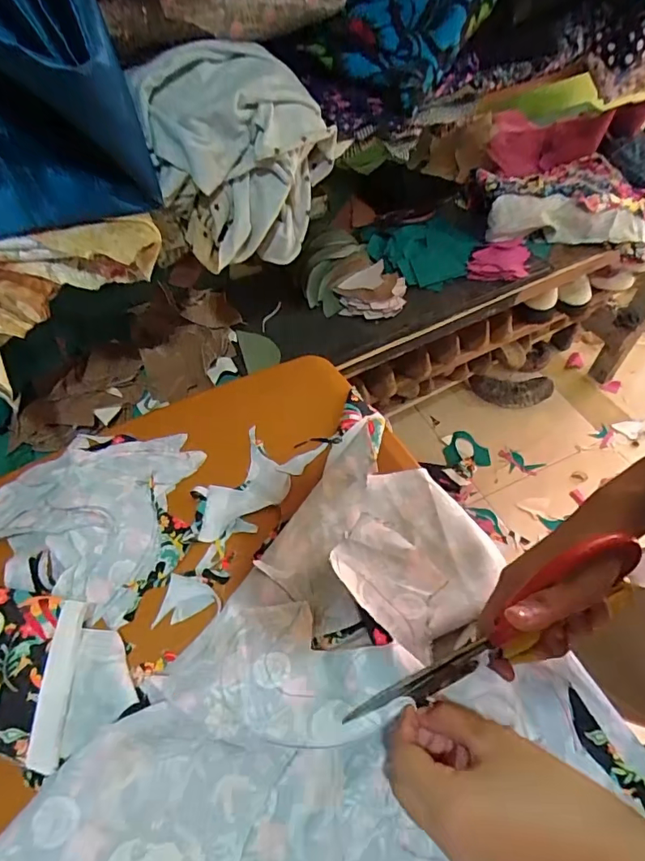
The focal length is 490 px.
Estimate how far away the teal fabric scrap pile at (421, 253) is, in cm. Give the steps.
Edges: (373, 260), (477, 240)
True size ≈ 17.4 cm
Apparent size = √((477 - 373)² + (260 - 240)²) = 106 px
Depth = focal length × true size / apparent size = 490 × 17.4 / 106 = 80.4 cm
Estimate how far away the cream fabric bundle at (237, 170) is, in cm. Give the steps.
Edges: (216, 39), (284, 265)
True size ≈ 24.9 cm
Apparent size = √((284 - 216)² + (265 - 39)²) = 236 px
Depth = focal length × true size / apparent size = 490 × 24.9 / 236 = 51.7 cm
